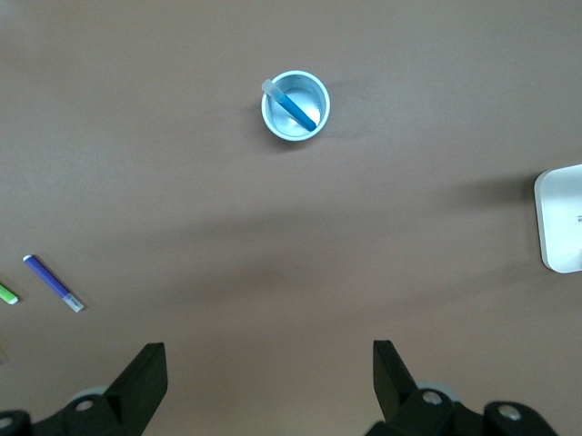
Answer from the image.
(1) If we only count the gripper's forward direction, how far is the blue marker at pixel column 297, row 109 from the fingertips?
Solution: Something like 34.8 centimetres.
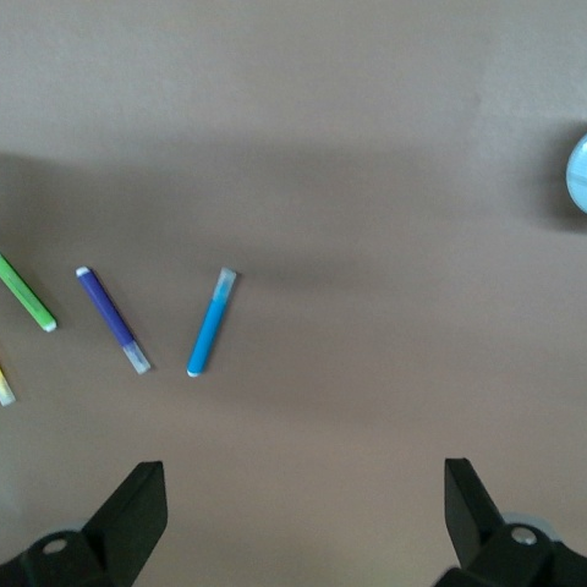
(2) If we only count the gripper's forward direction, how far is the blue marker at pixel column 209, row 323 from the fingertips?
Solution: Something like 33.8 centimetres.
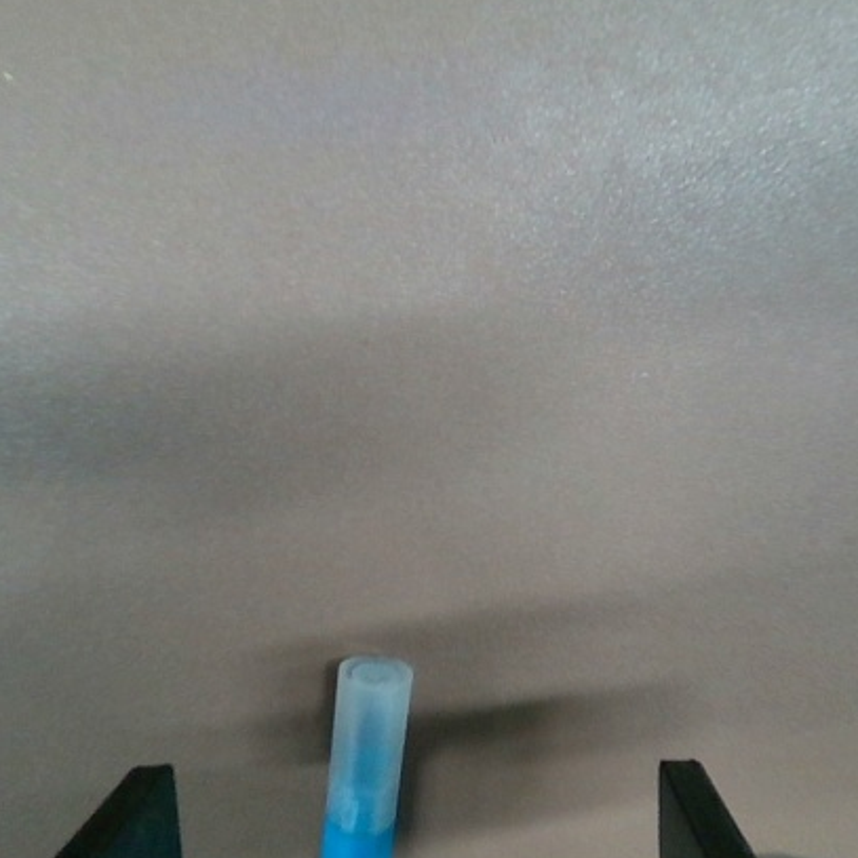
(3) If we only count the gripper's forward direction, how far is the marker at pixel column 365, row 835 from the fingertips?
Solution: Something like 0.6 centimetres.
